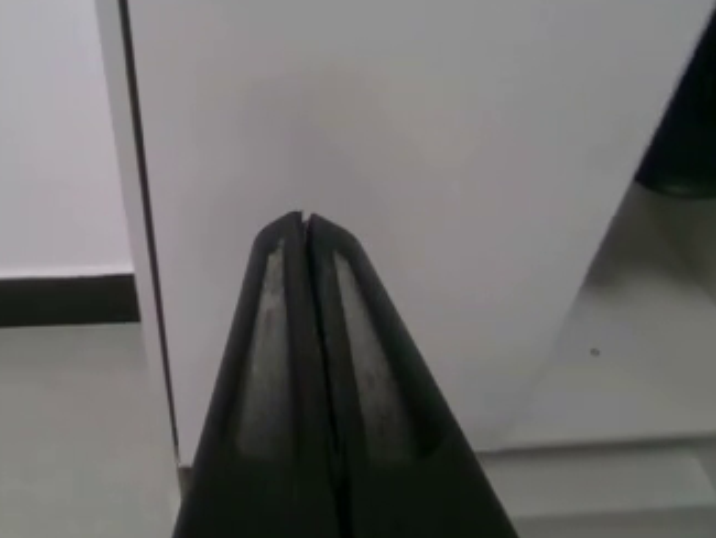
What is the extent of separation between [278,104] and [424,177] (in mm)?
86

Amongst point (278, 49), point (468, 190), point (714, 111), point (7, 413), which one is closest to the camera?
point (278, 49)

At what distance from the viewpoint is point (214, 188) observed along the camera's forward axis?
1.129 feet

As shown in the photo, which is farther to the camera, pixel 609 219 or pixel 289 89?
pixel 609 219

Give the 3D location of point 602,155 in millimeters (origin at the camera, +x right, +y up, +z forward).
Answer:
(119, 56, 380)

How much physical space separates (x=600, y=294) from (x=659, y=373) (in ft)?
0.300

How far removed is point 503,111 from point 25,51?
42.7 cm

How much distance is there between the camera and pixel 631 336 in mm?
695

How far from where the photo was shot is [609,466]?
0.748 m

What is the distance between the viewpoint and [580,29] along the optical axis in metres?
0.326

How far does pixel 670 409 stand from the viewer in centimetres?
64.7

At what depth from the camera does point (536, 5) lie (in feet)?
1.030

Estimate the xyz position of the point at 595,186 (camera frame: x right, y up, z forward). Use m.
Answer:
(0.120, 0.043, 0.394)

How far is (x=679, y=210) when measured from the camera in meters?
0.775

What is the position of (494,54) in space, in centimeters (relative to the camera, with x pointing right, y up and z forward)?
(5.8, 9.3, 32.6)

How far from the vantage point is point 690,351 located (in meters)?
0.691

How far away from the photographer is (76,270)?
742mm

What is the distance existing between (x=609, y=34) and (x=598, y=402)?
0.388 meters

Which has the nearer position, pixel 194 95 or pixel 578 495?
pixel 194 95

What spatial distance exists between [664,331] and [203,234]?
1.628ft

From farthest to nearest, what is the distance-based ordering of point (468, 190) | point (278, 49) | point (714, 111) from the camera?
point (714, 111), point (468, 190), point (278, 49)

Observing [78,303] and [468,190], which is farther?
[78,303]

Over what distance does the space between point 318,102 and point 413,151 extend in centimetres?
5.6
